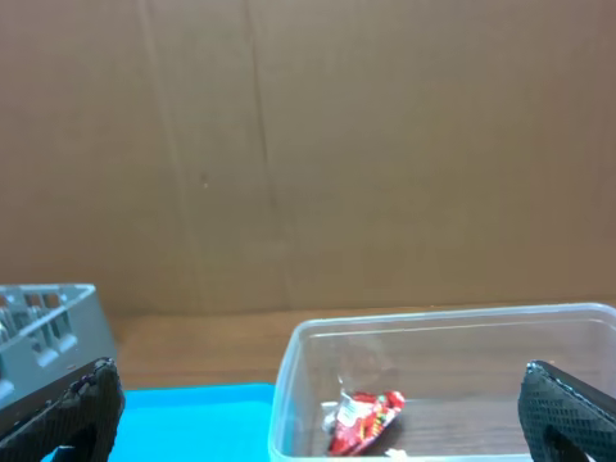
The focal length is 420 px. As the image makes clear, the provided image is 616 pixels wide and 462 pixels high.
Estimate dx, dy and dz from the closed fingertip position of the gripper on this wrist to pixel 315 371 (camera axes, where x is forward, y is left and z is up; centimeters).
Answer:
(34.4, -0.6, -11.3)

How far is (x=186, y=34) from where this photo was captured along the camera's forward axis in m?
0.563

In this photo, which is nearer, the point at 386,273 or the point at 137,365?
the point at 137,365

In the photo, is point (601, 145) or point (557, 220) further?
point (557, 220)

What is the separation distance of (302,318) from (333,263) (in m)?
0.098

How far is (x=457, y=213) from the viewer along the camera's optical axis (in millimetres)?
594

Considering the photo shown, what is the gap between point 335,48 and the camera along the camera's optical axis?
1.792ft

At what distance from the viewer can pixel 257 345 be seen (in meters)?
0.591

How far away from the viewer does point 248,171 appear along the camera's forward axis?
0.617m

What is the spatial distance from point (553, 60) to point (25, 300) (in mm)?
813

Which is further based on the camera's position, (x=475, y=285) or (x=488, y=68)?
(x=475, y=285)

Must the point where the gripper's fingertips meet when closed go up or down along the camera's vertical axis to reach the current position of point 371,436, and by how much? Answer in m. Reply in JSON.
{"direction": "down", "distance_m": 0.150}

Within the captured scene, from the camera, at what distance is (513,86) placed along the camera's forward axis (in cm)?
53.3

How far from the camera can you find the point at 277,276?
0.666 metres

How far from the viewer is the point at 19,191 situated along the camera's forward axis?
0.680 metres

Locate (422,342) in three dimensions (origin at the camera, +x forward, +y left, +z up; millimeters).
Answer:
(424, -118, -114)

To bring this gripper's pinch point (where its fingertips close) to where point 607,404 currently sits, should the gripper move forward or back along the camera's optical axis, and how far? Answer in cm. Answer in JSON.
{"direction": "back", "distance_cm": 2.6}

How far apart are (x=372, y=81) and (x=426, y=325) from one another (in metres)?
0.326

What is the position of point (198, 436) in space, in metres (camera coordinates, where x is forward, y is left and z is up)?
(0.429, 0.112, -0.211)

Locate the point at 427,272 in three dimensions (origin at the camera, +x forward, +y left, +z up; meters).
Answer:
(0.629, -0.183, -0.063)

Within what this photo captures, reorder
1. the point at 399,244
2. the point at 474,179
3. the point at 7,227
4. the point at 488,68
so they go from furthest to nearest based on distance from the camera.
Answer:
the point at 7,227
the point at 399,244
the point at 474,179
the point at 488,68

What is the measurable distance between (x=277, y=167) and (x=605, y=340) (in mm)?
443

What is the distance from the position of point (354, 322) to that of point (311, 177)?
0.252 m

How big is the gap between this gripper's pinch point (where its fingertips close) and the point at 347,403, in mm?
371

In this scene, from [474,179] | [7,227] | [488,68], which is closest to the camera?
[488,68]

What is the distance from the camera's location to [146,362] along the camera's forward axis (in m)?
0.585

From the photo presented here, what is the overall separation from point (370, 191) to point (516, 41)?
0.877ft
